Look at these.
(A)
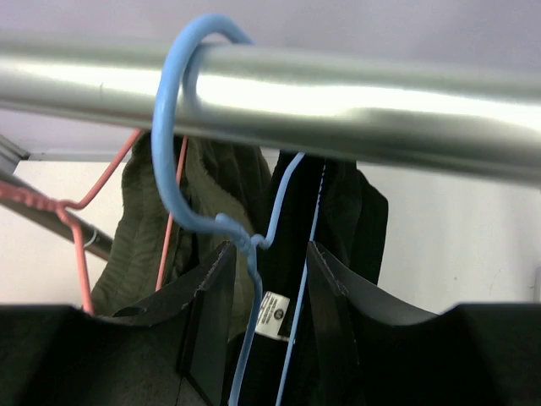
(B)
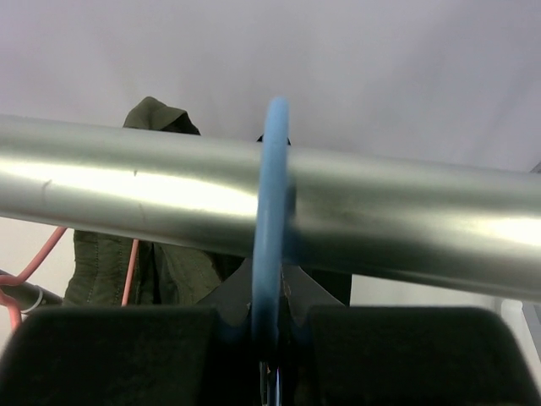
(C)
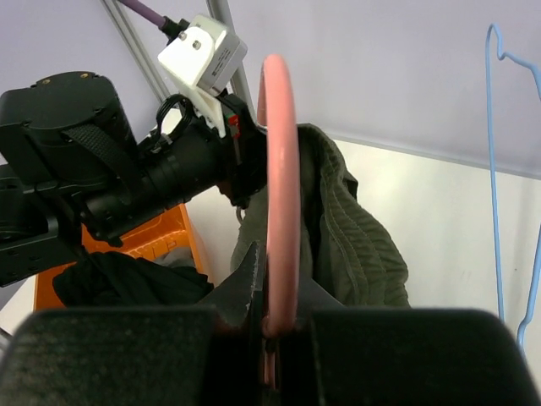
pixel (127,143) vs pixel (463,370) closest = pixel (463,370)
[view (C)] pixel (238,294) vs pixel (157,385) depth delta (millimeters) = 55
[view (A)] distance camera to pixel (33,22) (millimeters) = 457
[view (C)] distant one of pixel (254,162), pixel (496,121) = pixel (496,121)
